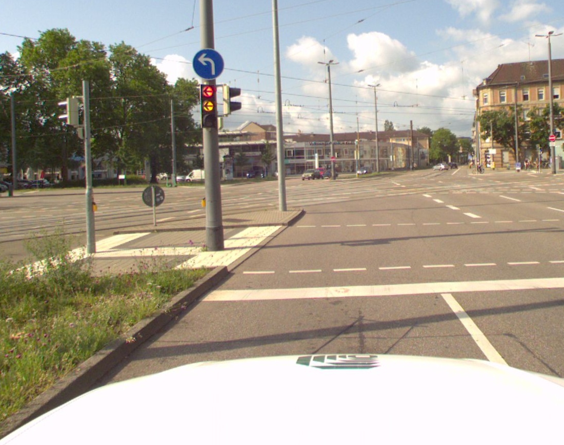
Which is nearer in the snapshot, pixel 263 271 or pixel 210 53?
pixel 263 271

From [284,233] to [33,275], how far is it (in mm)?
6503

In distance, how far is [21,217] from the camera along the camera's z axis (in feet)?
71.2

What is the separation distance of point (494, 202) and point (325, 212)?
7.44 metres

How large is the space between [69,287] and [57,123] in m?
60.4

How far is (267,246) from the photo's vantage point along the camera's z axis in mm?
10220

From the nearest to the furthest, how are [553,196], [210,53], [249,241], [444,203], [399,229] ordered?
[210,53], [249,241], [399,229], [444,203], [553,196]

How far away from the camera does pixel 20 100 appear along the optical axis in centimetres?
6183

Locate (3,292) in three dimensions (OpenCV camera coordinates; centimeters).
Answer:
(-291, 70, 572)

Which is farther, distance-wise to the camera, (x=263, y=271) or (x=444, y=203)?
(x=444, y=203)

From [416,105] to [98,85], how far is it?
41537 millimetres

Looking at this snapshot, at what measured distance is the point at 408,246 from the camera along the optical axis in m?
9.55

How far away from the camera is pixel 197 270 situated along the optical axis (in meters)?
7.16

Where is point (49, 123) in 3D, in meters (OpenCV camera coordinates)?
(-30.75, -13.43, 69.16)

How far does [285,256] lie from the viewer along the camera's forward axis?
9.12 meters

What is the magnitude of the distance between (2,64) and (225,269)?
68580 millimetres

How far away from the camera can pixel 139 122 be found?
66134mm

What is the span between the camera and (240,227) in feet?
44.9

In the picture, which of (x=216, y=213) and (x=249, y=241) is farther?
(x=216, y=213)

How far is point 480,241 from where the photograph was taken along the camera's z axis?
32.2 ft

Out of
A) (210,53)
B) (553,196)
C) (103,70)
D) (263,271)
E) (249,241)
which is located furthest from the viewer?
(103,70)

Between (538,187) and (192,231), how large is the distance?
22949 millimetres

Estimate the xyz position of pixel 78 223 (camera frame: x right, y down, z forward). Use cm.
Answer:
(-672, -5, 1755)
